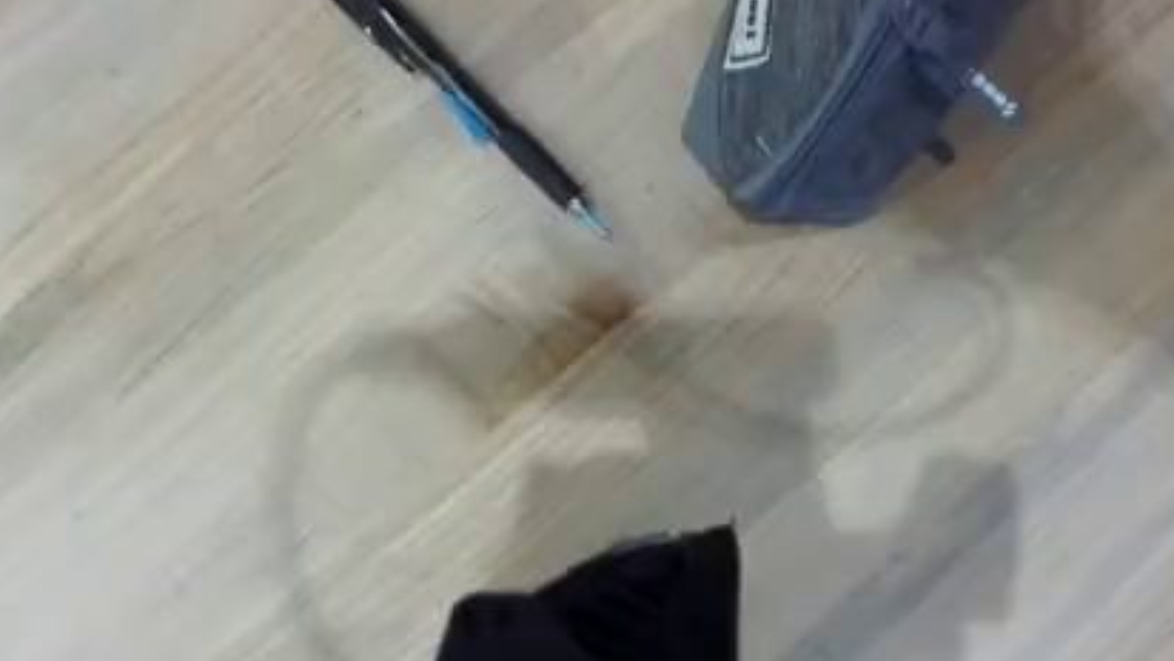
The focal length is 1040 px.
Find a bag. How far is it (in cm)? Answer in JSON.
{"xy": [850, 84], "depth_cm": 31.6}
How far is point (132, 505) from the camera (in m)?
0.369
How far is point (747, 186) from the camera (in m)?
0.352
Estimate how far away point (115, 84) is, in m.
0.362
